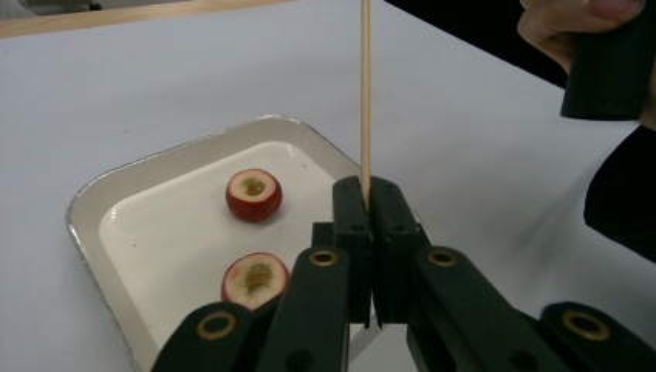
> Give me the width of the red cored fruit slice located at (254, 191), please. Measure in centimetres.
3.0cm
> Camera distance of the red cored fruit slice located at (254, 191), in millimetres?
194mm
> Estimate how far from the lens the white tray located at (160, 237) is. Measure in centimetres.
17.9cm
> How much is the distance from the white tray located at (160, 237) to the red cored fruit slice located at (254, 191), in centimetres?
5.6cm
